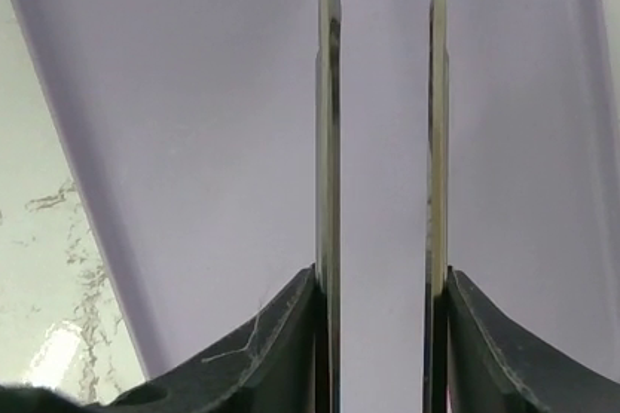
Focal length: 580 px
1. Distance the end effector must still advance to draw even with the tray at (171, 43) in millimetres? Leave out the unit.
121
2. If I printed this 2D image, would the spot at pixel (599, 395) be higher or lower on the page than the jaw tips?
lower
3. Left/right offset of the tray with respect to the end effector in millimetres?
left by 85
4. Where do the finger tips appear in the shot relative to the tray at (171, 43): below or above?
below
